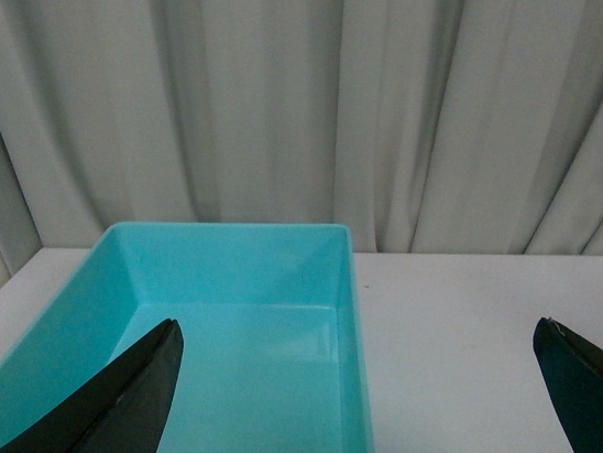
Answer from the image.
Ranking the surface at column 232, row 54 and the surface at column 9, row 226 by depth, the farther comes out as the surface at column 9, row 226.
The camera sees the surface at column 402, row 235 at a depth of 22.5 inches.
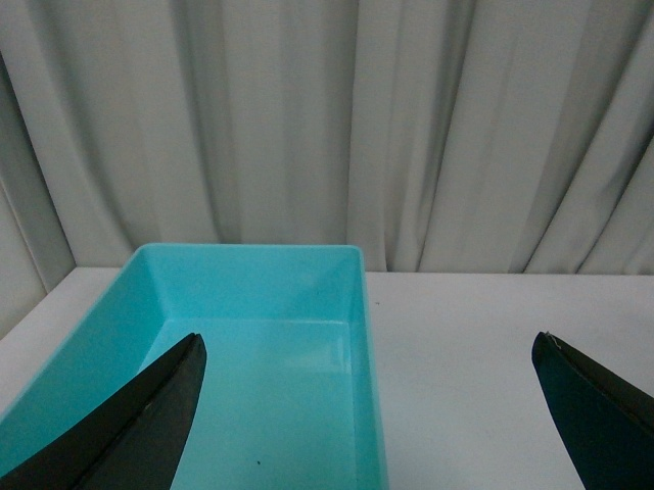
Ranking the pale pleated curtain at column 307, row 121 and the surface at column 564, row 294 by depth, the farther comes out as the surface at column 564, row 294.
The camera sees the surface at column 625, row 358 at a depth of 17.9 inches.
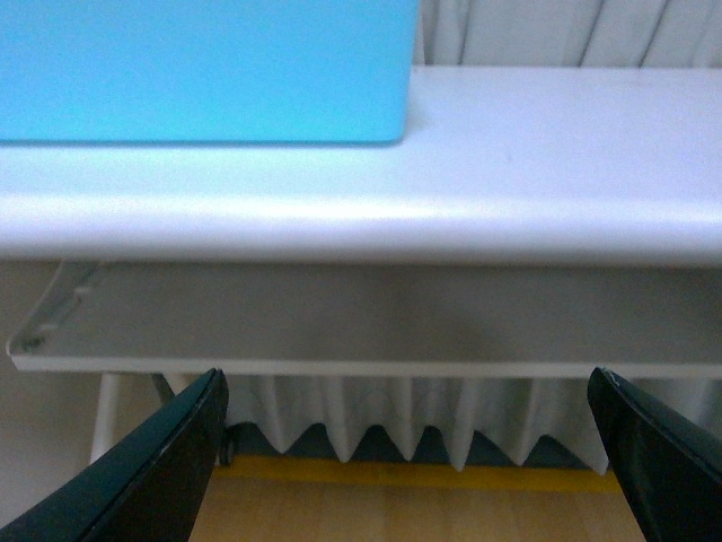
Ranking the surface at column 702, row 466 and the surface at column 394, row 239 by depth, the farther comes out as the surface at column 394, row 239.
The camera sees the surface at column 106, row 237 at a depth of 7.6 inches.
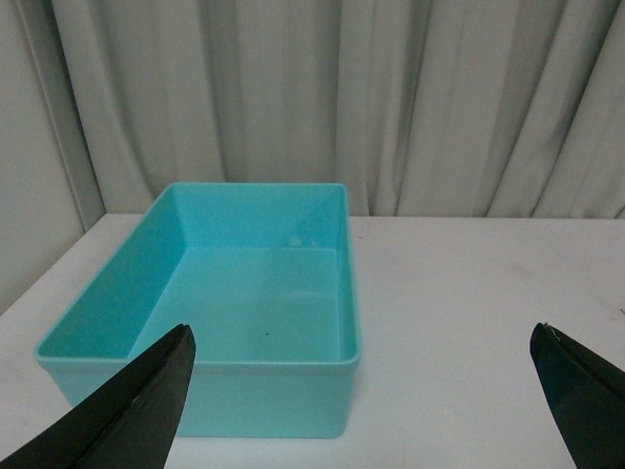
Ranking the surface at column 466, row 208 and the surface at column 98, row 31 by depth, the farther comes out as the surface at column 466, row 208.
The camera sees the surface at column 49, row 19 at a depth of 21.5 inches.
